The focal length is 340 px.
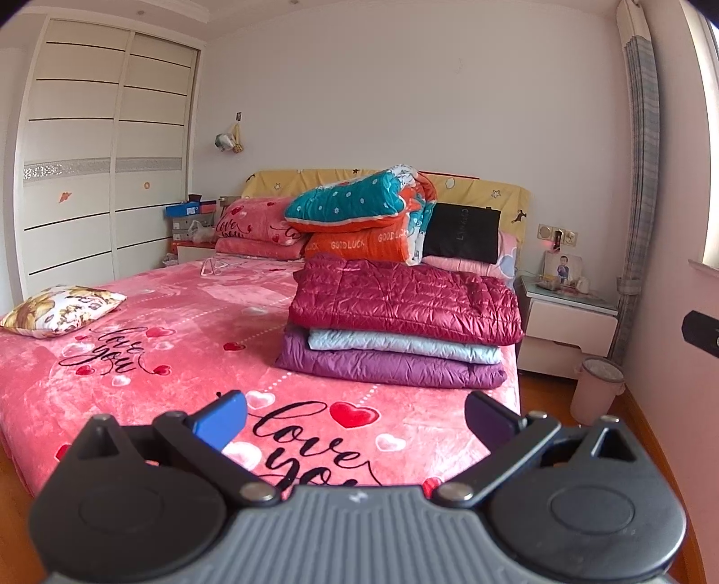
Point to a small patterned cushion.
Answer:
[59,310]

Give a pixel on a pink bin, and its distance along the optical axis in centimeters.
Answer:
(596, 389), 117.9 centimeters

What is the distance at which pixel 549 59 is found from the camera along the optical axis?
1323 millimetres

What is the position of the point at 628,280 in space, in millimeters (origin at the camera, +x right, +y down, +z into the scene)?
(1408, -191, 1355)

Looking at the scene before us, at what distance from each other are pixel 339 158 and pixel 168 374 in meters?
1.800

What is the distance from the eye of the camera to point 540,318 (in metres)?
1.450

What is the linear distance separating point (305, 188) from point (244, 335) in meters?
1.496

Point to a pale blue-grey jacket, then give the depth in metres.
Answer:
[405,344], 0.654 metres

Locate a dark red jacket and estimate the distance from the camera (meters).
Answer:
(405, 297), 0.660 meters

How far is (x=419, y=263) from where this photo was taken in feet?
4.892

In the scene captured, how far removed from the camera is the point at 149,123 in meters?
1.973

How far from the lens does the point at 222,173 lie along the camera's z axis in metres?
2.332

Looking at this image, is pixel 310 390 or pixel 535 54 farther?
pixel 535 54

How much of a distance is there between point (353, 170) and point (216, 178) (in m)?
1.201

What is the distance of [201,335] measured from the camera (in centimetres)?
81.7

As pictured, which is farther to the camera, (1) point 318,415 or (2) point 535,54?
(2) point 535,54

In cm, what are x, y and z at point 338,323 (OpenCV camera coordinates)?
(-4.0, 1.3, 63.4)

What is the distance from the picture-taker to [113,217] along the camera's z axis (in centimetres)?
192.0

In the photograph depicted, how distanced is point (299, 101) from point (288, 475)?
7.608ft

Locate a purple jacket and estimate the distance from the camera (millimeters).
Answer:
(391, 366), 660 millimeters

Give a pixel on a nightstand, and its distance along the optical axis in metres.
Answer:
(571, 319), 1.396 metres

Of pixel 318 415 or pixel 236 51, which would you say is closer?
pixel 318 415

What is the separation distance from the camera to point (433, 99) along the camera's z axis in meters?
1.677
